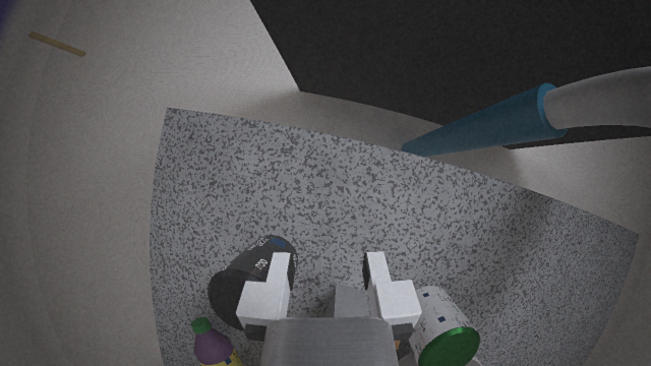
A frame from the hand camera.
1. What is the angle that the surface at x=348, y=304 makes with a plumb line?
0°
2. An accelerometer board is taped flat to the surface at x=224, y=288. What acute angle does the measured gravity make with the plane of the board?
90°
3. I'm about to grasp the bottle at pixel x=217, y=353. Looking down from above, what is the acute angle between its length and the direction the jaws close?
77°
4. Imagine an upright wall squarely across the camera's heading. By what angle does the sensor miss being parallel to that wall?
85°
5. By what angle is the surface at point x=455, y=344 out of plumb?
90°
